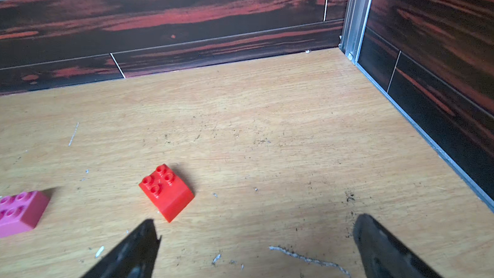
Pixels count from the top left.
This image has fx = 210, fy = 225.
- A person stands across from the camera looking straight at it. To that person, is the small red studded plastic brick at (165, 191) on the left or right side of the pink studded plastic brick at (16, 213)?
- left
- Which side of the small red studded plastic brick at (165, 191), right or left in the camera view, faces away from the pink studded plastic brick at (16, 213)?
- right
